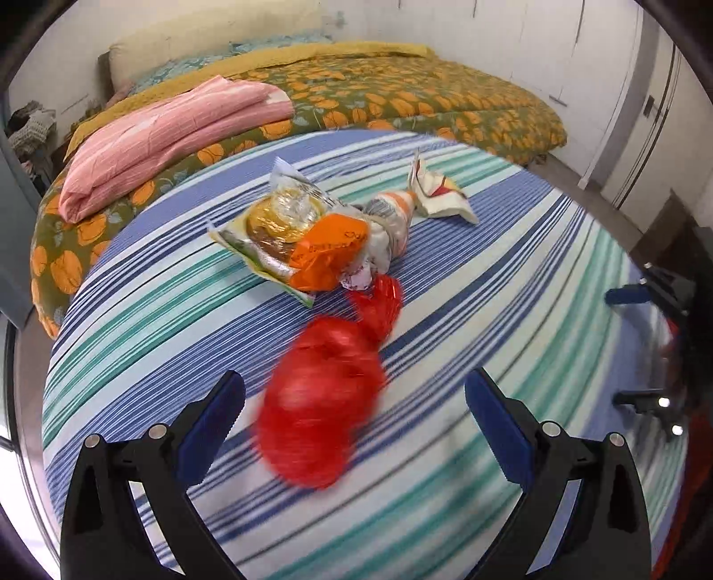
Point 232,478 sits 0.11 m from the camera.
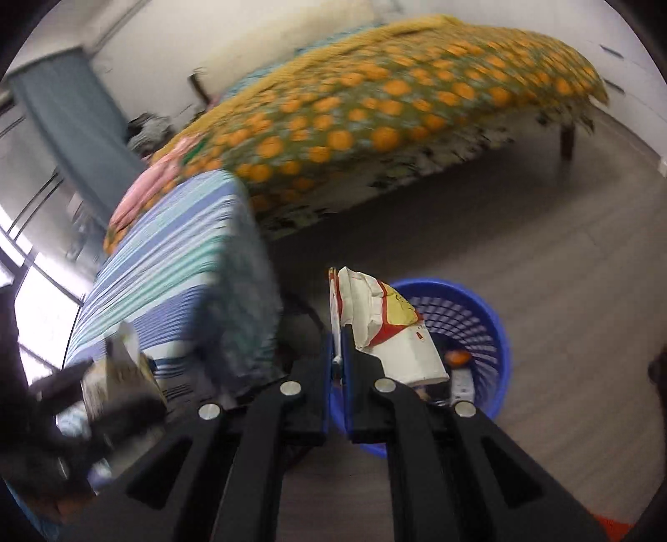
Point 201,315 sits 0.22 m from the camera.
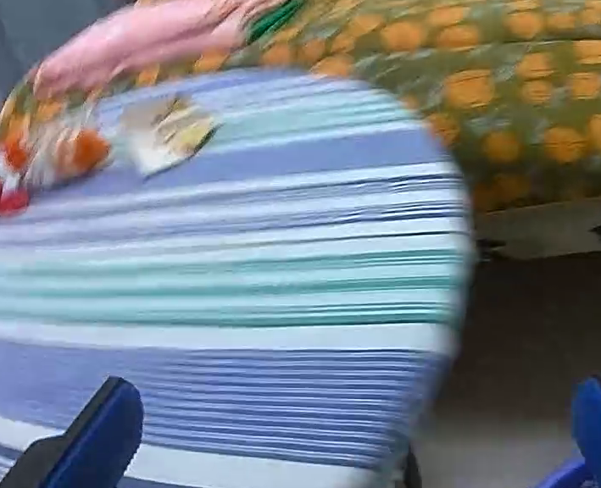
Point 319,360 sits 0.21 m from the camera.
